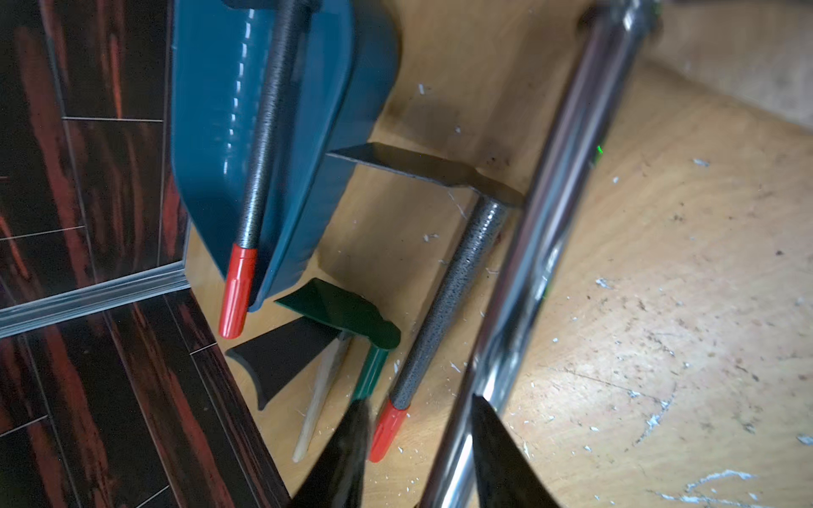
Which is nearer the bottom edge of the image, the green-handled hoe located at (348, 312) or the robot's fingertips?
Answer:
The robot's fingertips
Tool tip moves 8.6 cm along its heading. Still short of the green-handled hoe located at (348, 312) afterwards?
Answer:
Yes
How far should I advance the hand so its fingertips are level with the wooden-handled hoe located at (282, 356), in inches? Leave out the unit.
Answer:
5.2
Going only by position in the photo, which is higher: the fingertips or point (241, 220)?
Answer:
Point (241, 220)
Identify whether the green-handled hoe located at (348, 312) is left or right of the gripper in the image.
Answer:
left
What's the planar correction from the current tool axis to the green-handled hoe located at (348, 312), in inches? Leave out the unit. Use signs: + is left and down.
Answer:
(2.7, 3.9)
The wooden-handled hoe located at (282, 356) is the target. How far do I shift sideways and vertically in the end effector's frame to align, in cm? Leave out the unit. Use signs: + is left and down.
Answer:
(12.1, 11.0)
